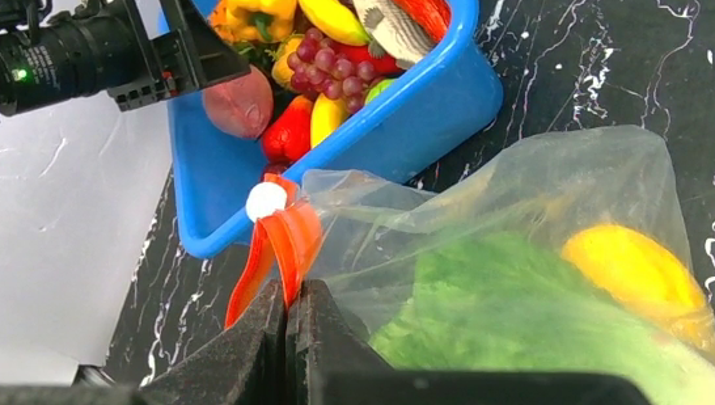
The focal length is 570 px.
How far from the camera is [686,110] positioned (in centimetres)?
38.8

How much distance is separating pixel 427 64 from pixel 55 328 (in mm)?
639

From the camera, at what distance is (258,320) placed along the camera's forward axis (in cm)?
10.9

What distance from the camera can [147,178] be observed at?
81.3 cm

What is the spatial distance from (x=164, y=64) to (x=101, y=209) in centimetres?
38.6

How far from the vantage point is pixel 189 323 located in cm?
65.4

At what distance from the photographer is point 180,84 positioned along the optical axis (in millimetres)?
459

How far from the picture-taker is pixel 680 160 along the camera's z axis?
380 mm

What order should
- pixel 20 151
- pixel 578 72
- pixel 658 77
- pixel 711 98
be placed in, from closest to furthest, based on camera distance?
1. pixel 711 98
2. pixel 658 77
3. pixel 578 72
4. pixel 20 151

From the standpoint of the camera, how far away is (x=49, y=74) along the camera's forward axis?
15.47 inches

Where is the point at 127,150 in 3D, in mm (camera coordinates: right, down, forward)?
(-326, -74, 787)

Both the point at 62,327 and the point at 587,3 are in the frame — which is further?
the point at 62,327

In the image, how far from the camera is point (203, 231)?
0.494 meters

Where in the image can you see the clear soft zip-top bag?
(604, 167)

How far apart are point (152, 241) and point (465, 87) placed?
522mm

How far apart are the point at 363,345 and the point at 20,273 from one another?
746 millimetres

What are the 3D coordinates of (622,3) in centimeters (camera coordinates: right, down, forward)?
(19.9, -14.9, 44.4)

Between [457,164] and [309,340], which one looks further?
[457,164]
